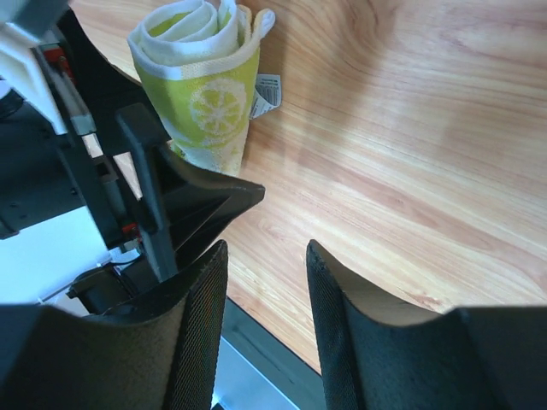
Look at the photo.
[request] Could you work out the distance between the surface at (179,330) and the surface at (423,28)? I need it in inches.
[reply] 6.0 inches or so.
[request] How much distance lies between the surface at (427,125) and the surface at (38,105), point to point? I need it in inches.
[reply] About 6.7 inches, straight-line.
[request] Checking: how far is the surface at (423,28) from my camera right now? I need it in inches.
[reply] I'd estimate 5.6 inches.
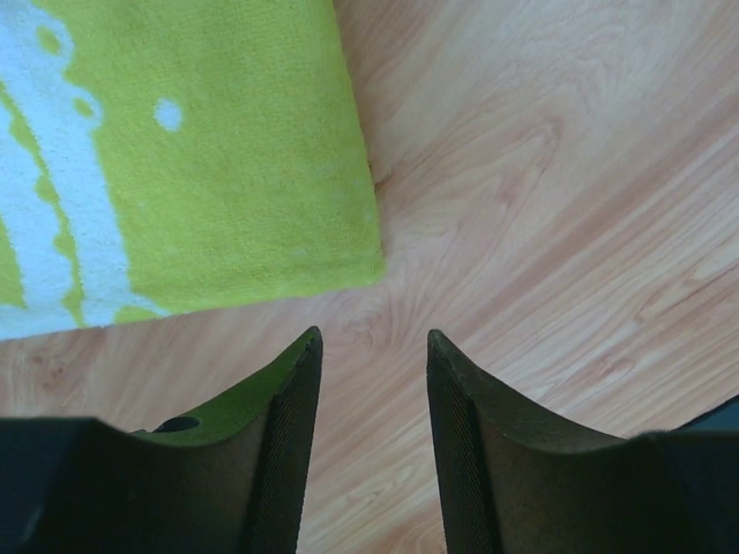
[request] Could you work out the distance between the surface at (549,20) and the surface at (419,188)? I need it in inches.
[reply] 2.6 inches or so.
[request] How much distance lies between the surface at (721,425) and the surface at (121,132), point to point? I need it in inches.
[reply] About 11.6 inches, straight-line.
[request] Checking: how far is the surface at (549,20) from my camera right now? I need it in inches.
[reply] I'd estimate 5.4 inches.
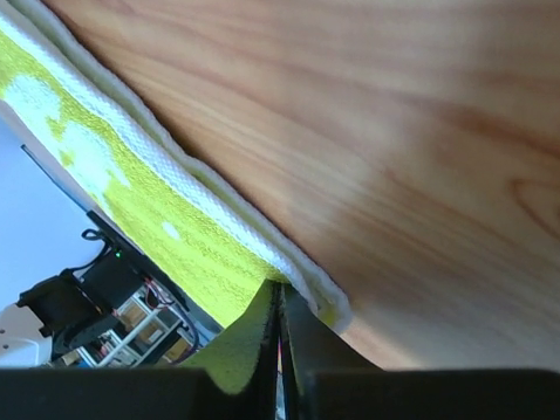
[request] Could you work out the distance between the surface at (109,128) and the surface at (282,202)? I need it in inches.
[reply] 2.1 inches or so.
[request] How much distance lies between the surface at (393,169) and the surface at (275,259), point to point? I need it in inches.
[reply] About 2.3 inches, straight-line.
[request] Checking: how far is the surface at (462,279) from my camera right now? I need it in inches.
[reply] I'd estimate 2.9 inches.
